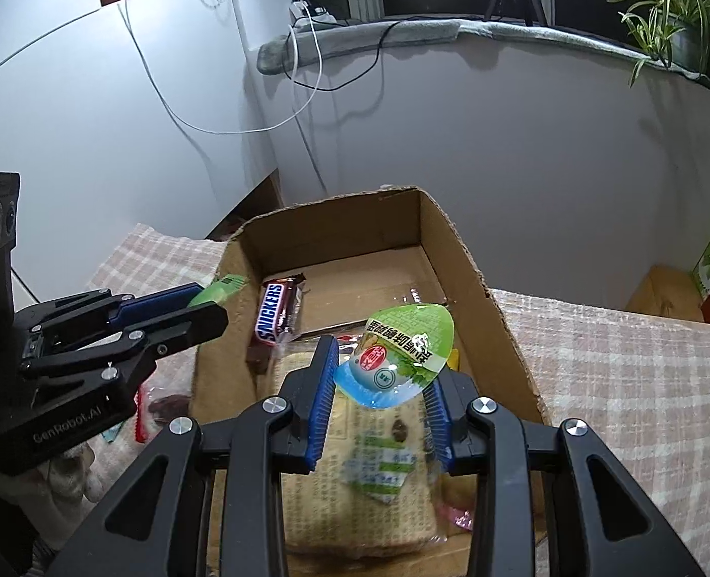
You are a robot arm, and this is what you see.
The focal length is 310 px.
Question: what is the distance from camera to the spot at column 141, row 108 minus the distance to the large wrapped bread loaf at column 358, row 484
Roughly is fine. Say it as you would aloud.
Answer: twenty-four centimetres

Question: Depth estimate for the green lid at column 399, row 352, please. Roughly is fine. Say it as you would aloud.
Answer: ten centimetres

Question: Less than 10 centimetres between the lens and the spot at column 459, row 329? Write 1 for yes and 0 for no.
Answer: 0

Question: How much distance separates the camera from the spot at column 308, row 42? Roughly is fine. Say it as you would aloud.
Answer: forty-five centimetres

Question: Which one is closer to the lens, the spot at column 547, row 340 or the spot at column 627, row 205, in this image?
Answer: the spot at column 547, row 340

Question: At what distance from the camera does the spot at column 575, row 175 appear? Roughly is fine. Say it as you would aloud.
Answer: forty-four centimetres

Question: Straight-line distance, the spot at column 488, row 173 to the spot at column 627, row 205? Roughly is fine. Say it as you would aloud.
Answer: thirty centimetres

Question: In this picture, how far from the camera is the spot at column 488, row 173? Roughly is fine. Say it as you would aloud.
Answer: fifty-three centimetres

